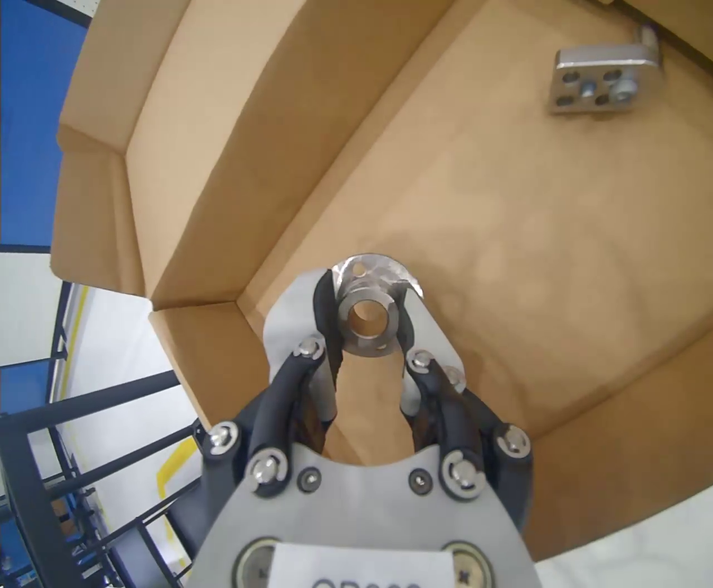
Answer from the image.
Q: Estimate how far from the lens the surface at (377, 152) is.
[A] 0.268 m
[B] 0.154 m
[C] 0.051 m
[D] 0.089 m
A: [B]
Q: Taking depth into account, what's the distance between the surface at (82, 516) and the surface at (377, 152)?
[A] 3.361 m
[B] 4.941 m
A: [A]
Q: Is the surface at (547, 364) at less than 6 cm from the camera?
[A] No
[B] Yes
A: [A]
